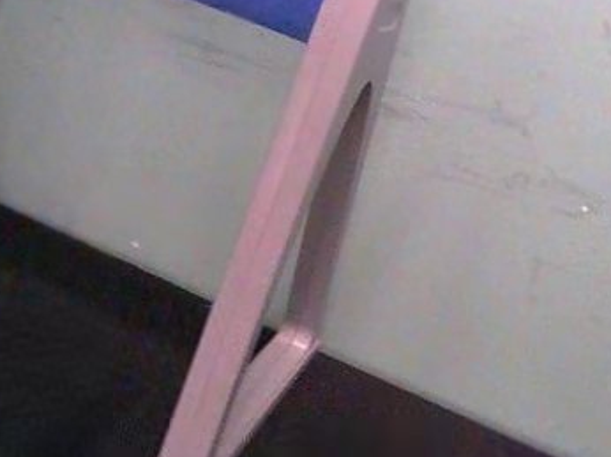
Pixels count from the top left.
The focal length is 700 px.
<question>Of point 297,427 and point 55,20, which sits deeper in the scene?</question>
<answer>Point 55,20</answer>
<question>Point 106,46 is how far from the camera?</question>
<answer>Approximately 0.454 metres</answer>
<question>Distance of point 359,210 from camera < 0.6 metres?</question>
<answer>Yes</answer>
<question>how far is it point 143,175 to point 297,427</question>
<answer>Approximately 0.201 metres</answer>
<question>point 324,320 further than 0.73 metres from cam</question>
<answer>No</answer>
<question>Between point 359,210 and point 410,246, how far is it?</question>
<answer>Approximately 0.038 metres</answer>
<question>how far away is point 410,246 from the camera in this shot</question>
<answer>Approximately 0.421 metres</answer>
